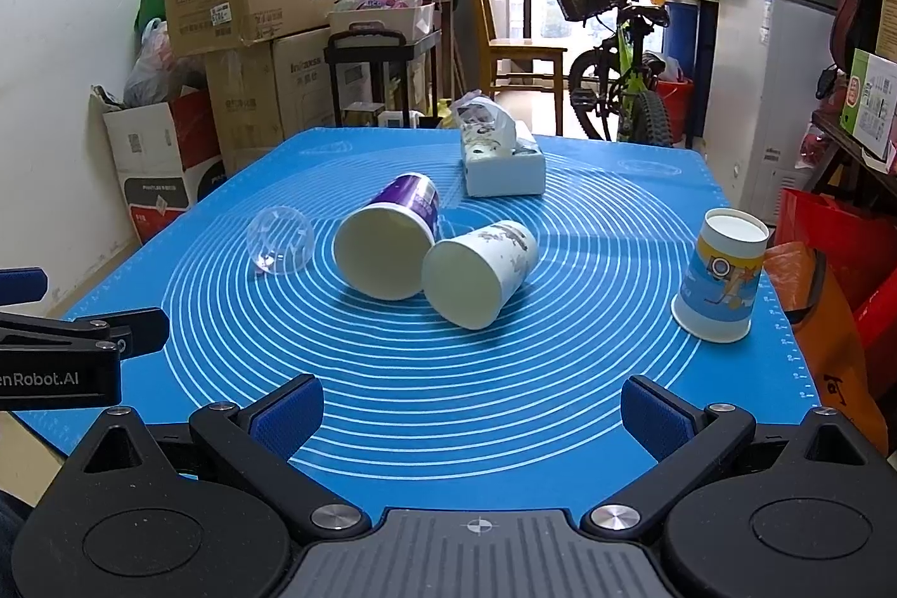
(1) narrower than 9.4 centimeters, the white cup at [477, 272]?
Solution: Yes.
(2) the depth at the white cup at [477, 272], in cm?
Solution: About 32 centimeters.
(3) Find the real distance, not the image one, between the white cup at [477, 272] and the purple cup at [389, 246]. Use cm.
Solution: About 8 centimeters.
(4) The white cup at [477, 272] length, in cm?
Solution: About 9 centimeters.
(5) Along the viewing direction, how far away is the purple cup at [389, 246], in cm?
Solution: About 35 centimeters.
